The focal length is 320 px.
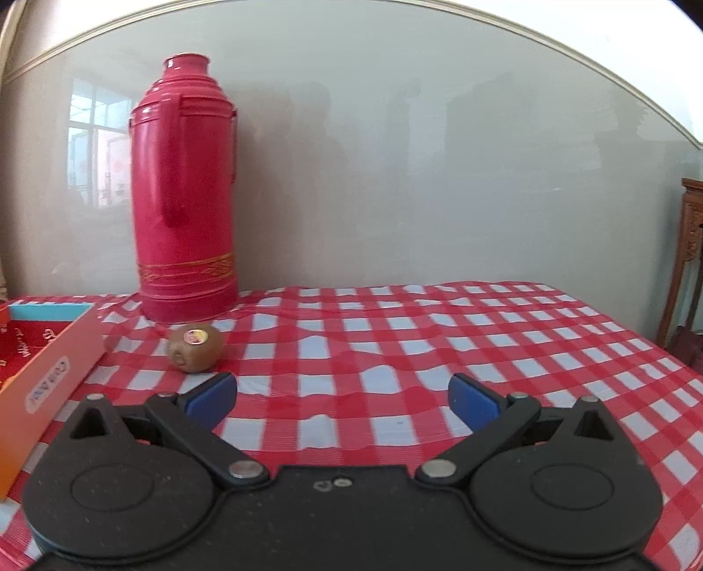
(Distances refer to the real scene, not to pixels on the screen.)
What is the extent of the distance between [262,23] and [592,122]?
710 millimetres

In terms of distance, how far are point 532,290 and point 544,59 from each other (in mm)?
499

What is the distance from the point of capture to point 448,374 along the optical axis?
11.24 inches

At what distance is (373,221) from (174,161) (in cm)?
32.1

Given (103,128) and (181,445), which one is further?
(103,128)

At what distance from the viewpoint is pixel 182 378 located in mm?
269

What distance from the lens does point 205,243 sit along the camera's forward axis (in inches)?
14.77

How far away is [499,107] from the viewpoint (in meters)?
0.479

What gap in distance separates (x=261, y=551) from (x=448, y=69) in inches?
25.04

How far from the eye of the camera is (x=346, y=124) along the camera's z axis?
47.0 centimetres

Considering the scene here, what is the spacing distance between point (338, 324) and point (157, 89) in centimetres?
38.2

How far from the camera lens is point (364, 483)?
53mm

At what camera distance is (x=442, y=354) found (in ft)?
1.054

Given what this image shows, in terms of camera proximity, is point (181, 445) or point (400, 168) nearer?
point (181, 445)

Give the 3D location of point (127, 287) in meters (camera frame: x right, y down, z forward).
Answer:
(-0.393, -0.021, 0.502)

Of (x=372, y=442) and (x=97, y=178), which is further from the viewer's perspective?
(x=97, y=178)

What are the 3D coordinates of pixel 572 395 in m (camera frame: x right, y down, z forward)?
(0.213, 0.090, 0.239)

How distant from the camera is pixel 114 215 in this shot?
0.461m

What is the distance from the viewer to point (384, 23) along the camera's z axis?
0.413 m

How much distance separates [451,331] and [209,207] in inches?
13.02

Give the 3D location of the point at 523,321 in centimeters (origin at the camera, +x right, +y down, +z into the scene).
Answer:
(24.9, 3.2, 40.2)

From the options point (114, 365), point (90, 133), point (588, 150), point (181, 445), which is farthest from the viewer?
point (588, 150)

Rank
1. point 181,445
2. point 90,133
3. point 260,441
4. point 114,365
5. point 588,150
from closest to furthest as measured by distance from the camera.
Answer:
1. point 181,445
2. point 260,441
3. point 114,365
4. point 90,133
5. point 588,150
